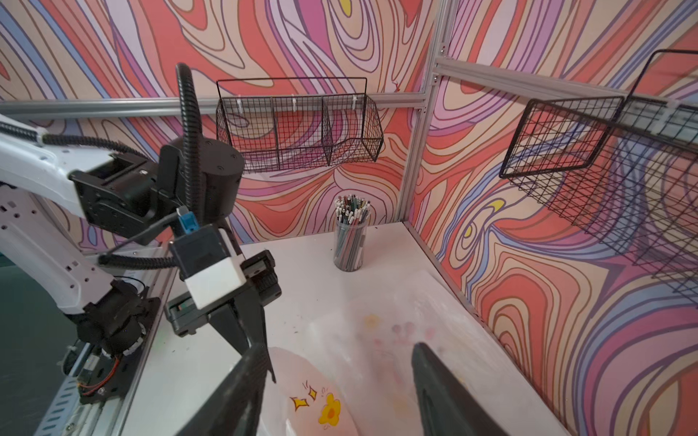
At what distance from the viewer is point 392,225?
2.767 ft

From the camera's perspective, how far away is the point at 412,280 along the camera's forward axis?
2.157 ft

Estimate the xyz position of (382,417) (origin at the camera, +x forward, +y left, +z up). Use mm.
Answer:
(423, -80, -324)

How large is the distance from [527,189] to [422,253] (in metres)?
0.331

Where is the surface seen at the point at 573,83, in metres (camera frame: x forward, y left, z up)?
(0.362, -0.351, 0.185)

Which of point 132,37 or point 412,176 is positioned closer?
point 132,37

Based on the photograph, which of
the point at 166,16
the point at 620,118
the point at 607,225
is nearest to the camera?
the point at 620,118

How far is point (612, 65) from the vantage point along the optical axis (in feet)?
1.112

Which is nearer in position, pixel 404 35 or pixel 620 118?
pixel 620 118

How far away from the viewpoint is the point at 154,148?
1.989ft

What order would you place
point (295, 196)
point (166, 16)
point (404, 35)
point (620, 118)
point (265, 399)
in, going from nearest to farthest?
point (265, 399), point (620, 118), point (166, 16), point (404, 35), point (295, 196)

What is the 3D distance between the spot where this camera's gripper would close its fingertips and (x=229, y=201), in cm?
21.1

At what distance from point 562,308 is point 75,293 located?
0.820 meters

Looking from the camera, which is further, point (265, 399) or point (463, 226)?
point (463, 226)

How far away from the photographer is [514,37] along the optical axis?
1.513 ft

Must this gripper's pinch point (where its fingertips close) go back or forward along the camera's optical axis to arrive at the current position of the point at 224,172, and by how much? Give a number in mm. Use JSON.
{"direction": "forward", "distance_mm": 143}

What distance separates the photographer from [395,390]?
455 millimetres

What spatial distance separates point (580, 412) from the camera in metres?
0.420

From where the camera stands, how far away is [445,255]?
2.361 ft

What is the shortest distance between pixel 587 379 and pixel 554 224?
0.801ft

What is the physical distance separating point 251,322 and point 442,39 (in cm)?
72.6

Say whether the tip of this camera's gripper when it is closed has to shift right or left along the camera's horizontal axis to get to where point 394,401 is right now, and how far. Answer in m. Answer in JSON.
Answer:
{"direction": "right", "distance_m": 0.103}

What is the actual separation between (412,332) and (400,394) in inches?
4.89

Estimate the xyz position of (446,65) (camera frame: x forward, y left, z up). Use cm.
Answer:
(60.0, -27.0, 34.9)

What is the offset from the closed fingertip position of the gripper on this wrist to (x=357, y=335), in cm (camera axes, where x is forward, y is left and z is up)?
(44.1, -4.3, -19.0)

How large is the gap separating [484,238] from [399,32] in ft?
1.695

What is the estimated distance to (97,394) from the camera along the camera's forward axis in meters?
0.427
